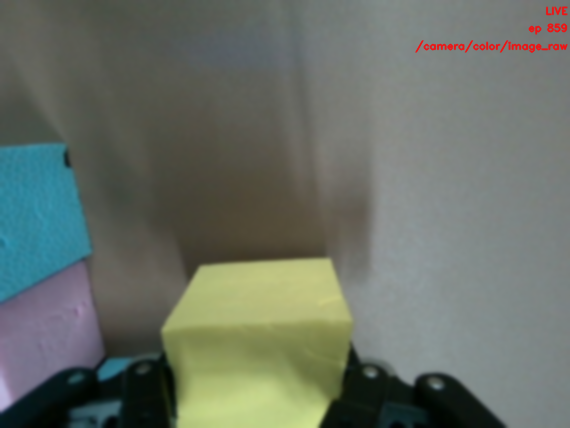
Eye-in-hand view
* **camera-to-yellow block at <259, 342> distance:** 113 millimetres
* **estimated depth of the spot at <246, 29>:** 149 millimetres
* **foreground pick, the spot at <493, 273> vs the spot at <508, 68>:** The spot at <508, 68>
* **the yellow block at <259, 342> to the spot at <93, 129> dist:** 131 millimetres
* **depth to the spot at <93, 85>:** 161 millimetres
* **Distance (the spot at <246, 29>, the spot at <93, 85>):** 77 millimetres
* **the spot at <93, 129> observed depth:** 167 millimetres
